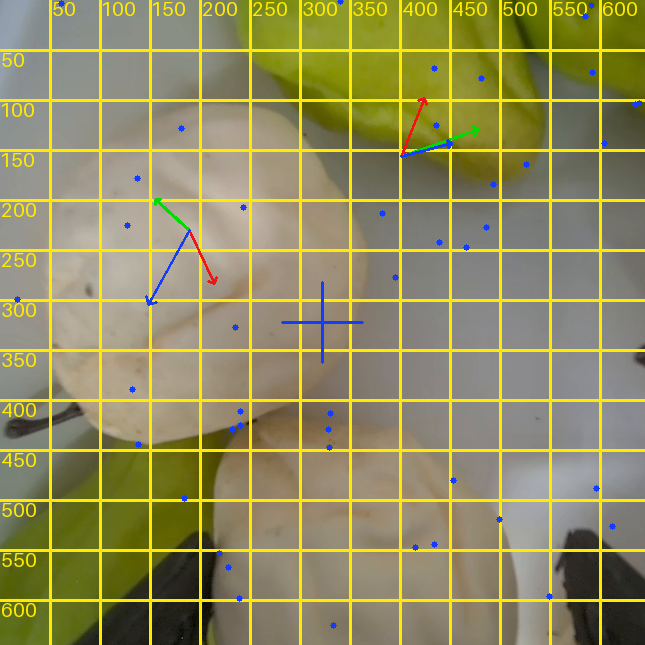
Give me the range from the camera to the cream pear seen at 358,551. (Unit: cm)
7.9 cm.
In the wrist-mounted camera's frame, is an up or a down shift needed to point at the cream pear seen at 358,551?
Up.
